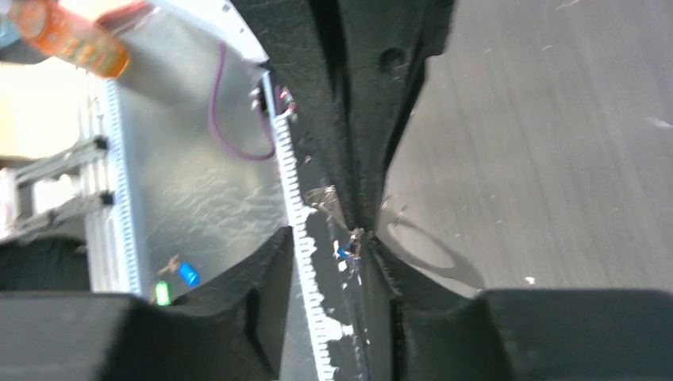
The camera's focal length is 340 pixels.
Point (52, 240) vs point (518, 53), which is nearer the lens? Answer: Point (518, 53)
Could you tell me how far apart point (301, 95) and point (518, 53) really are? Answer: 467mm
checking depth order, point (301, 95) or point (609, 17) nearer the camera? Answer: Point (301, 95)
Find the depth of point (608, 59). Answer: 428mm
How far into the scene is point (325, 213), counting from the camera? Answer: 536mm
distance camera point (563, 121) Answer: 440mm
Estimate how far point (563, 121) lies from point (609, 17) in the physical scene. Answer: 140mm
